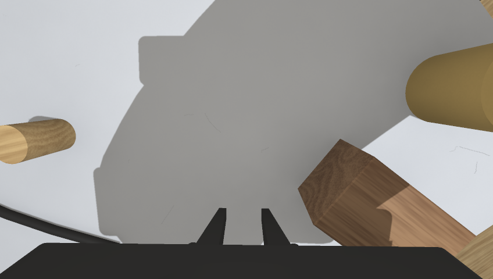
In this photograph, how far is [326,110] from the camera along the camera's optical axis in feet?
0.44

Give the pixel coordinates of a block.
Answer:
(375, 205)

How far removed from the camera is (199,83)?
0.442ft

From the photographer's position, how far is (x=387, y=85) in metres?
0.13

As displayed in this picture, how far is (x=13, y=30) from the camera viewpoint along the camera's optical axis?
0.438 feet

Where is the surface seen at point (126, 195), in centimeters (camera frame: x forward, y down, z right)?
(14.9, 3.5, -7.5)

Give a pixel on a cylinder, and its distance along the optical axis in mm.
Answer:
[34,139], 117 mm

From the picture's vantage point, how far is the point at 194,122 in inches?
5.46

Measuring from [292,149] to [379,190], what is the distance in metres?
0.05

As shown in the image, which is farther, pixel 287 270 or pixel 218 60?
pixel 218 60

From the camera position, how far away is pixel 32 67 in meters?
0.14

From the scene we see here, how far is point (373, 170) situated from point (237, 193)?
0.08 m

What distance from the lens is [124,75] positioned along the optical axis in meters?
0.14

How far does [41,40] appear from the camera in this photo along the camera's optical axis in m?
0.13

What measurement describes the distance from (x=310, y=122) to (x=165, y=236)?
4.55 inches

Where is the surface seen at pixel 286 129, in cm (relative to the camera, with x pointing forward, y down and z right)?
(13.7, -0.6, 2.3)

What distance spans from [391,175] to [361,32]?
7.7 centimetres

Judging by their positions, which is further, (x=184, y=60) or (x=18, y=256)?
(x=18, y=256)

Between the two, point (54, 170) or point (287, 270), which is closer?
point (287, 270)
